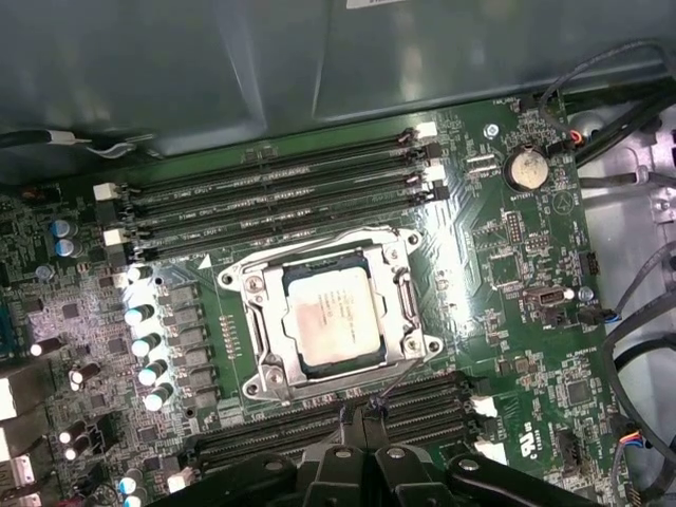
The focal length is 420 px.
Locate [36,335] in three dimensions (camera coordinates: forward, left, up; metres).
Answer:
(0.199, 0.144, -0.037)

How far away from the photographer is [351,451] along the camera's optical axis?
103mm

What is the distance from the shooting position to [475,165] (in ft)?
0.72

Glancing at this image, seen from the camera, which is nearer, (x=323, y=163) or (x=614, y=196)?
(x=323, y=163)

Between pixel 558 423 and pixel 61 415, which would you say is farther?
pixel 558 423

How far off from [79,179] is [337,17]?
154 millimetres

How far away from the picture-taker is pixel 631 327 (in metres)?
0.20

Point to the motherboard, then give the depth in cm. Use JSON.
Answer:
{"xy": [507, 265], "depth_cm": 22.2}

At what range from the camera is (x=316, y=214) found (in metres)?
0.21

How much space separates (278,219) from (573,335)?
171 mm

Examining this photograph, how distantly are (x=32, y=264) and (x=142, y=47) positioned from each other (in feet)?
0.46

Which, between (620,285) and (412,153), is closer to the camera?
(412,153)

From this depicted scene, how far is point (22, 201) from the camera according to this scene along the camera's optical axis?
7.70 inches

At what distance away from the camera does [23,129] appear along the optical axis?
0.477 feet

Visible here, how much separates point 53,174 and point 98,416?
11.7 centimetres

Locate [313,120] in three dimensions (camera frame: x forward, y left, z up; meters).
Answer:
(0.200, 0.011, 0.066)

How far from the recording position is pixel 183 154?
0.666 ft

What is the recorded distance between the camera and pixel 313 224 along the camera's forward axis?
0.21m
